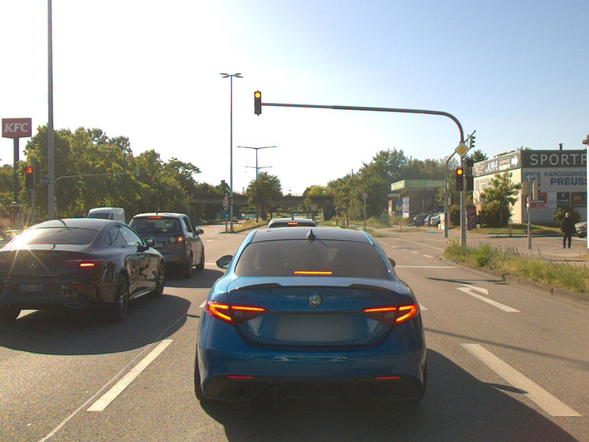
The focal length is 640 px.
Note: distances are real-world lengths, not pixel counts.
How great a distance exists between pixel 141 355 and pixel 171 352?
33 cm

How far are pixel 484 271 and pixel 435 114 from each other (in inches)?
310

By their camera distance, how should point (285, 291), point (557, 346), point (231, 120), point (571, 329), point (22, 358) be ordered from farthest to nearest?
point (231, 120) → point (571, 329) → point (557, 346) → point (22, 358) → point (285, 291)

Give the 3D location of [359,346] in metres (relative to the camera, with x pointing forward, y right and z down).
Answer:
(4.57, 0.46, 0.85)

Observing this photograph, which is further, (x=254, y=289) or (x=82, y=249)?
(x=82, y=249)

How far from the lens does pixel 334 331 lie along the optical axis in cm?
458

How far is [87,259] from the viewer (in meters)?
8.75

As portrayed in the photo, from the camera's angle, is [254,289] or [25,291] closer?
[254,289]

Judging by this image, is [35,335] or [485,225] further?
[485,225]

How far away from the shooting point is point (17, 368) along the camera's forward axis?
6.58m

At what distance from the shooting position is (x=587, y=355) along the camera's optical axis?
7393 mm

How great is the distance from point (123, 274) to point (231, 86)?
53.3 m

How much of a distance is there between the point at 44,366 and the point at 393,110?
19900 millimetres

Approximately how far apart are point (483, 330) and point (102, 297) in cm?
529

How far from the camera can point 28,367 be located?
6.60 metres

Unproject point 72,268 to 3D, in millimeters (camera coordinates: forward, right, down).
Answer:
(8617, -2939, 600)

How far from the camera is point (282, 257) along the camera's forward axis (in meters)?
4.73

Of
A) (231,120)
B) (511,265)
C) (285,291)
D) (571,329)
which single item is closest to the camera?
(285,291)

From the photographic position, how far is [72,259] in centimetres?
854

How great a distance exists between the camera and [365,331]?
460 cm

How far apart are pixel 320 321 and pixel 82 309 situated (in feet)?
16.6

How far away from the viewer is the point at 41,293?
8.59 meters

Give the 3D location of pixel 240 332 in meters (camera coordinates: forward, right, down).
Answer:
(4.58, -0.38, 0.75)
